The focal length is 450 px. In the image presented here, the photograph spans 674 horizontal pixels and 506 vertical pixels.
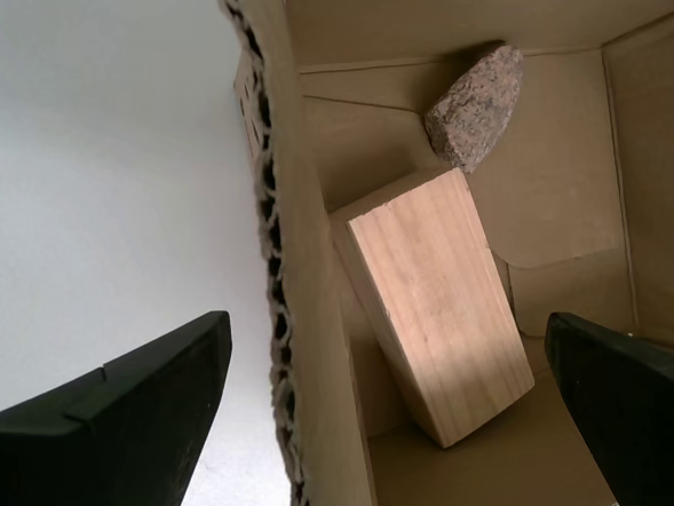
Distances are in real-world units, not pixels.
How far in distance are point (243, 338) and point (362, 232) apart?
0.268 ft

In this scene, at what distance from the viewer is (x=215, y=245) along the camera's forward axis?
21.5 centimetres

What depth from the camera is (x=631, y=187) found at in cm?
28.1

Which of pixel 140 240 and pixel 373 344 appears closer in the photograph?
pixel 140 240

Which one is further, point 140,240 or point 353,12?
point 140,240

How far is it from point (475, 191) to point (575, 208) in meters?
0.071

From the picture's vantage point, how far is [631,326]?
294 mm

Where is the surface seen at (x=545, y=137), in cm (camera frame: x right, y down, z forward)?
(12.1, -6.7, 26.4)

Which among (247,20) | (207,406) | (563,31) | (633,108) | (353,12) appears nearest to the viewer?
(247,20)

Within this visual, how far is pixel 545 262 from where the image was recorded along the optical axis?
269 millimetres

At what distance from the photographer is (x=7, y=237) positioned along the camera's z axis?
19.1 centimetres

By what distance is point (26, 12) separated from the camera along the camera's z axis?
0.189 m

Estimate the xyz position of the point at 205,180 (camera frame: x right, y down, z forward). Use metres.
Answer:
(-0.061, -0.033, 0.212)

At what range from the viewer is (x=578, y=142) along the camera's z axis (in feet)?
0.889

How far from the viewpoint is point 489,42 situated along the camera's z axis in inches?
9.06

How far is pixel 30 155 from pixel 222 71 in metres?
0.088

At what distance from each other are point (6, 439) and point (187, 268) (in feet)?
0.555

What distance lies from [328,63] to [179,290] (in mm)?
128

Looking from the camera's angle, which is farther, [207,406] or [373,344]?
[373,344]

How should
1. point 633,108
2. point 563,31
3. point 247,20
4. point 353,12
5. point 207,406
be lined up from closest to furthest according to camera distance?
point 247,20
point 207,406
point 353,12
point 563,31
point 633,108

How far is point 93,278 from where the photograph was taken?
201 millimetres

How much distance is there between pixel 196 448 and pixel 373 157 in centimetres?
17.2

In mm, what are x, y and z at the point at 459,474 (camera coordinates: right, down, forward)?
(53, 97, 197)
